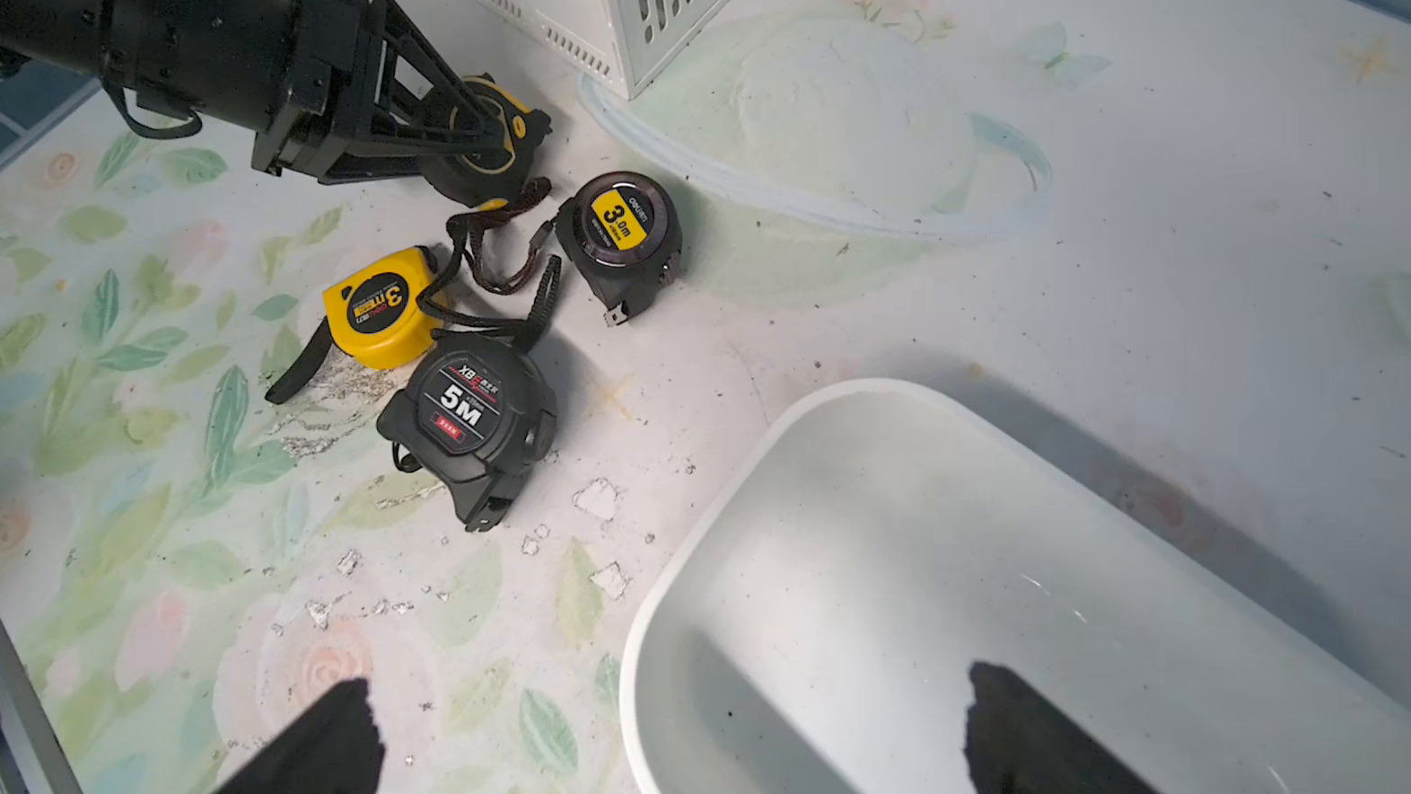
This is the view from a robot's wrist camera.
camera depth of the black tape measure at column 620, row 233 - 30.1 centimeters.
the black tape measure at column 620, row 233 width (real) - 5.6 centimeters.
